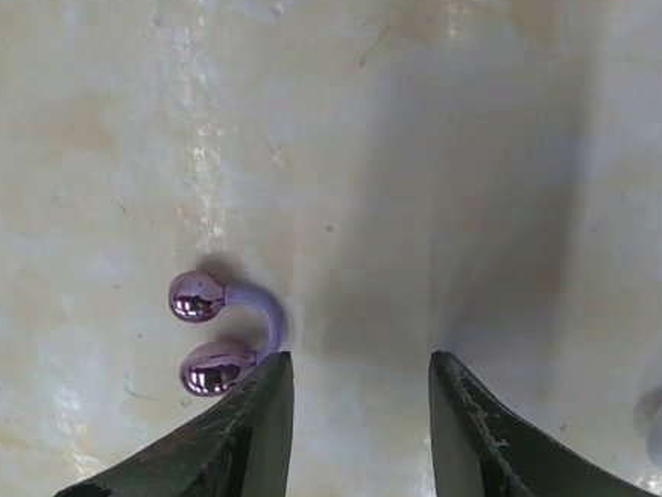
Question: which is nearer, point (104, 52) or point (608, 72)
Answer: point (608, 72)

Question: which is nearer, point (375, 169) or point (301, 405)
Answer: point (375, 169)

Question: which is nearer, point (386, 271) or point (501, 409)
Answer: point (501, 409)

